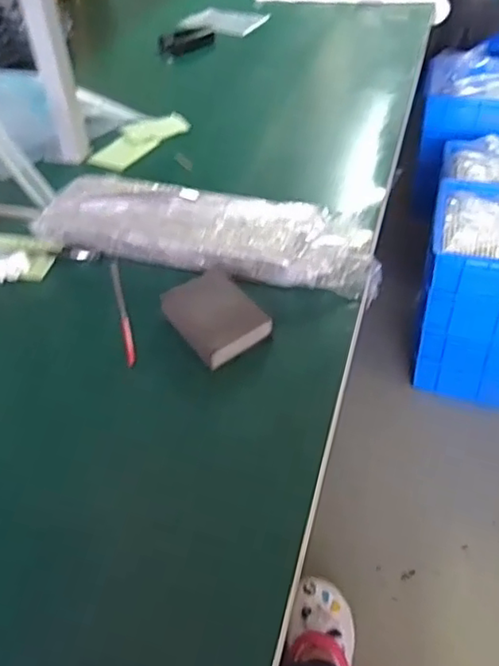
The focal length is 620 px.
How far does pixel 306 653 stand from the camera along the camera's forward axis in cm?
98.1

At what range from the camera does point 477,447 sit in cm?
129.7

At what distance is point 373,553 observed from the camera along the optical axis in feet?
3.886

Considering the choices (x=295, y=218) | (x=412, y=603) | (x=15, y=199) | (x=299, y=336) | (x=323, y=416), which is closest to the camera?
(x=323, y=416)

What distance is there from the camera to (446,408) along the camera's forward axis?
4.563ft

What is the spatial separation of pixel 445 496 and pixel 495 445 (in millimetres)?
162

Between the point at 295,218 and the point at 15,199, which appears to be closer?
the point at 295,218

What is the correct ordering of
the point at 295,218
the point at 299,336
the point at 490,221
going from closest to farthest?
1. the point at 299,336
2. the point at 295,218
3. the point at 490,221

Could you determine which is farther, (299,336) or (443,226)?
(443,226)

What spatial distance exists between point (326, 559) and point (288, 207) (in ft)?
2.514

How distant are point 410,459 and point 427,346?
0.789ft

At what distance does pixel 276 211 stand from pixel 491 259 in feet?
2.142

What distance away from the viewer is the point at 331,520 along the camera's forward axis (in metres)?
1.246

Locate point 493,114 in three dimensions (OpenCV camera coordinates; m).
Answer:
(0.645, -0.578, 1.588)

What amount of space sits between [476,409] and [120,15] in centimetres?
169.6

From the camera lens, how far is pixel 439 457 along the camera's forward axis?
51.18 inches

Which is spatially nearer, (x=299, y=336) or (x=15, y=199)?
(x=299, y=336)

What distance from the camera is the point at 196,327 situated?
583 millimetres

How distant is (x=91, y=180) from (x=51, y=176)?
0.484 ft

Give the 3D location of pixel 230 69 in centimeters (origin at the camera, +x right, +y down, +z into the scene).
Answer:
(-4.0, -53.8, 121.8)

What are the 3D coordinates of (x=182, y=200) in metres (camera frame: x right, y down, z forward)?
(-0.078, -0.154, 0.704)

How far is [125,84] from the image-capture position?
5.649 feet

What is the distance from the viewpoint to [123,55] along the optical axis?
167.0cm
